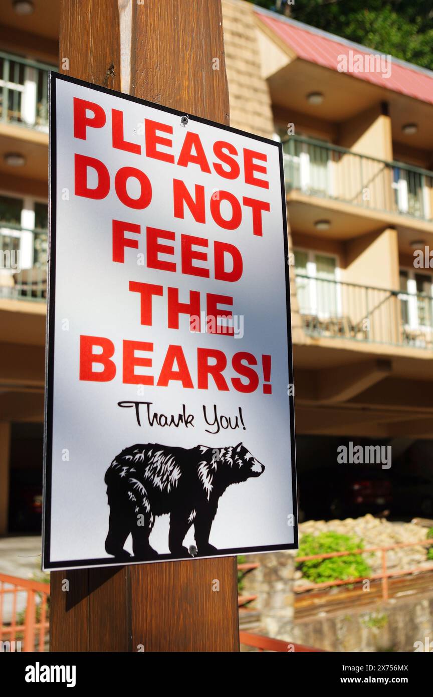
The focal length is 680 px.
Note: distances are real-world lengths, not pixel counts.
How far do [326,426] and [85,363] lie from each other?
66.8 feet

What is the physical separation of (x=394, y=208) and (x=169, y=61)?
18856mm

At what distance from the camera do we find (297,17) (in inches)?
1329

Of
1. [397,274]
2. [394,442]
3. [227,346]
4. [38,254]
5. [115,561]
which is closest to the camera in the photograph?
[115,561]

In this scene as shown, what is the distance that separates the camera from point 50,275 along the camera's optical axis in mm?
1606

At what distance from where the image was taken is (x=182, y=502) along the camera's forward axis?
1723mm

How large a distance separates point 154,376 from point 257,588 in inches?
360

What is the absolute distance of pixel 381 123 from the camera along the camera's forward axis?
65.5ft

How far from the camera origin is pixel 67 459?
61.3 inches

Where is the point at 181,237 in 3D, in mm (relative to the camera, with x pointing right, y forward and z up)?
(-95, 1839, 298)

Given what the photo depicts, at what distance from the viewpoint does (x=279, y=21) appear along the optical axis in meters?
19.0

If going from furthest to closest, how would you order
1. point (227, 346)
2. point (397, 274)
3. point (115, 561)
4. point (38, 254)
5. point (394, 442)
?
point (394, 442) > point (397, 274) > point (38, 254) > point (227, 346) > point (115, 561)

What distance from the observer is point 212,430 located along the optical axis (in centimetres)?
181

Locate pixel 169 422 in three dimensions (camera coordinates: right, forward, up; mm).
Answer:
(-119, 1727, -187)

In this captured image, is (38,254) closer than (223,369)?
No

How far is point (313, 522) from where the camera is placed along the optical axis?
51.5 ft

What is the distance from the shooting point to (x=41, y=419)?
18266mm

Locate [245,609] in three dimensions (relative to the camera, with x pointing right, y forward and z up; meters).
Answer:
(0.43, 9.95, -3.81)

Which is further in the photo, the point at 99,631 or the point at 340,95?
the point at 340,95

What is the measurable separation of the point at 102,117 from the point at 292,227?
58.9ft

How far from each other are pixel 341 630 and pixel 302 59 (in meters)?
13.7

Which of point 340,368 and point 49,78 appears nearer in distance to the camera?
point 49,78

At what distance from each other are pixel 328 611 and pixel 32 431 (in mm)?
15690
